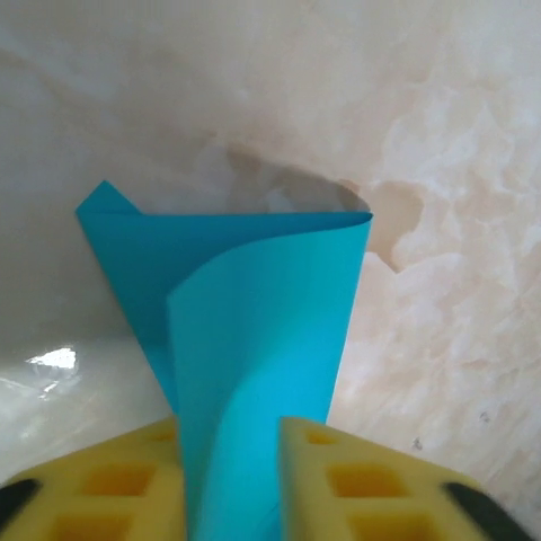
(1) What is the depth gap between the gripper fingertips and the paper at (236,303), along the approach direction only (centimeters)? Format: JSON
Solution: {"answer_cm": 2.1}
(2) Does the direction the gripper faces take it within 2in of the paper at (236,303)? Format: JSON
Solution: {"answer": true}
